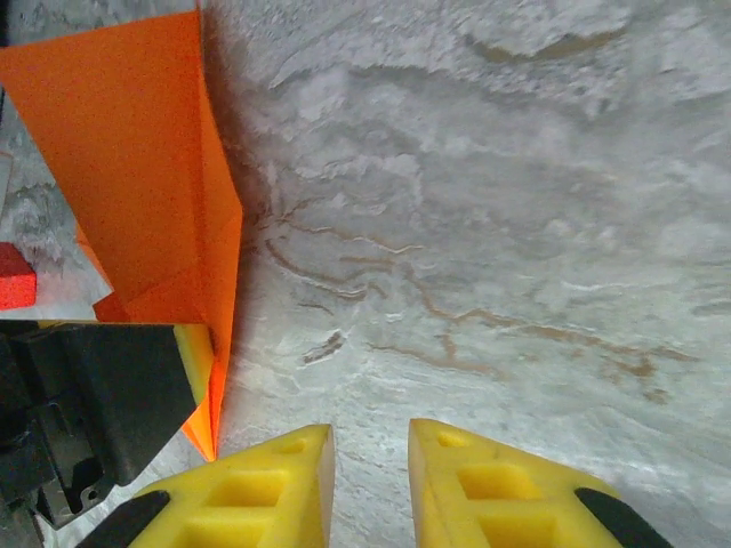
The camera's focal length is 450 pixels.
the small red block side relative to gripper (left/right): left
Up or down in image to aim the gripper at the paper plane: up
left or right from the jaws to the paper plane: left
